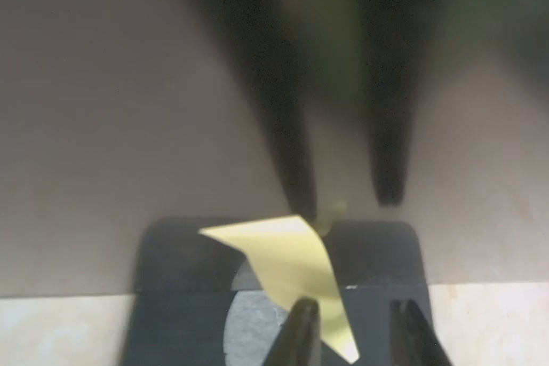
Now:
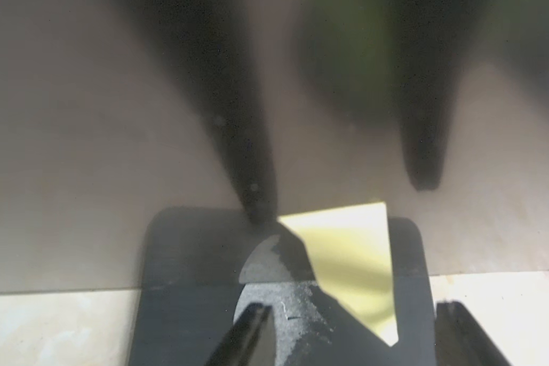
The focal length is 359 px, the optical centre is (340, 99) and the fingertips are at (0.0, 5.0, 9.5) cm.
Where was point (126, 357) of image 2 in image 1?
[120, 357]
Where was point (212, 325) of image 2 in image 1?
[205, 328]
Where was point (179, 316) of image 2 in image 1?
[173, 319]
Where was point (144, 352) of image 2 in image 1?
[138, 352]
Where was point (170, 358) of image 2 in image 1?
[163, 358]
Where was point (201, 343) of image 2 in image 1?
[194, 344]
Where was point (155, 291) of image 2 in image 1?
[149, 296]
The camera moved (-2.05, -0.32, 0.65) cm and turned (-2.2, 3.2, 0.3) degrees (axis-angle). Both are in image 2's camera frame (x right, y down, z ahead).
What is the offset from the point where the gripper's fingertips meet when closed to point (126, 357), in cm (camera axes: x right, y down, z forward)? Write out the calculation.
Same point in image 1: (120, 357)
Lens distortion: small
With the camera's turn undone = (120, 357) rotated by (2.2, -3.2, -0.3) degrees = (99, 347)
Disparity in x = 99 - 126 = -27 px
Pixels from centre = 99 - 340 = -241 px
Depth = (focal length * move right - pixels from centre * move ahead) / disparity = (359 * (-2.05) - (-241) * 0.65) / (-27) = (-735.95 - (-156.65)) / (-27) = -579.3 / (-27) = 21.5 cm
Right of the camera ~ -12.9 cm
Down from the camera ~ 14.6 cm
From the fingertips = (right, down, depth) - fingertips = (-12.9, 14.6, 21.5) - (0.0, 5.0, 9.5) = (-12.9, 9.6, 12.0) cm
Between the fingers? no
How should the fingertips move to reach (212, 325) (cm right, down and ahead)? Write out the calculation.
Same point in image 1: (205, 328)
Lens distortion: small
With the camera's turn undone = (205, 328) rotated by (2.2, -3.2, -0.3) degrees = (186, 315)
Disparity in x = 186 - 212 = -26 px
Pixels from centre = 186 - 340 = -154 px
Depth = (focal length * move right - pixels from centre * move ahead) / disparity = (359 * (-2.05) - (-154) * 0.65) / (-26) = (-735.95 - (-100.1)) / (-26) = -635.85 / (-26) = 24.5 cm
Right of the camera ~ -8.8 cm
Down from the camera ~ 14.5 cm
From the fingertips = (right, down, depth) - fingertips = (-8.8, 14.5, 24.5) - (0.0, 5.0, 9.5) = (-8.8, 9.5, 15.0) cm
Between the fingers? no
